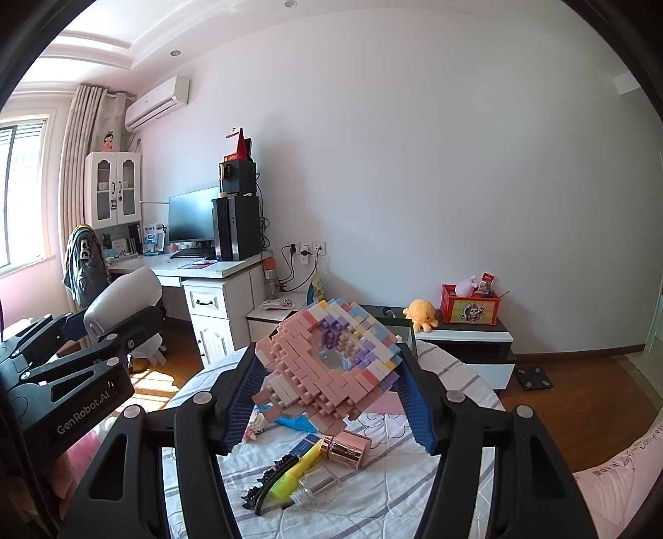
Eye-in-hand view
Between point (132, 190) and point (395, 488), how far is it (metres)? 2.76m
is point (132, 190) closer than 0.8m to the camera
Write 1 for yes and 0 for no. 0
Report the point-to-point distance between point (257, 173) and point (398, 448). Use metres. 1.70m
